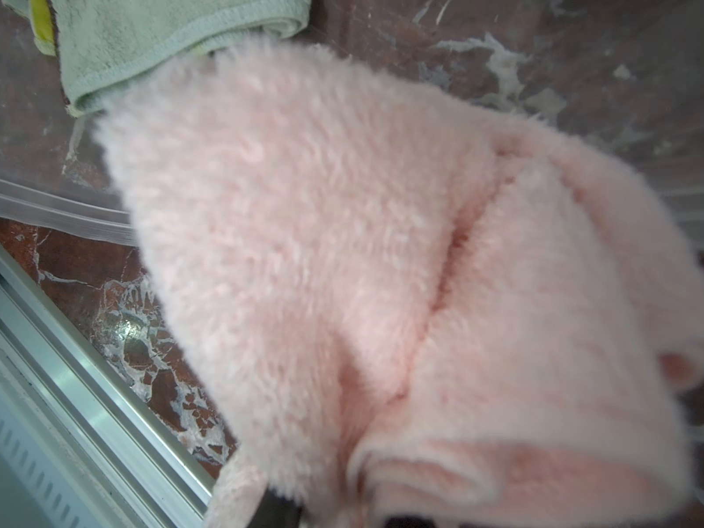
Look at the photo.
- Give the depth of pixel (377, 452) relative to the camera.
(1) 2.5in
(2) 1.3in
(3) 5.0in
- 1
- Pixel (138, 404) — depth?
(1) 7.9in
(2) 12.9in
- 1
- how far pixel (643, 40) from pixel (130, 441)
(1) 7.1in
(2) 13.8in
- 2
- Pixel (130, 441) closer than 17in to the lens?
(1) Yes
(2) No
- 1
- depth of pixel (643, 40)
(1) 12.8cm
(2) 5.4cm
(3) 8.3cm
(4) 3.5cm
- 1
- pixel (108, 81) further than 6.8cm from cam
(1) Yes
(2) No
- 1
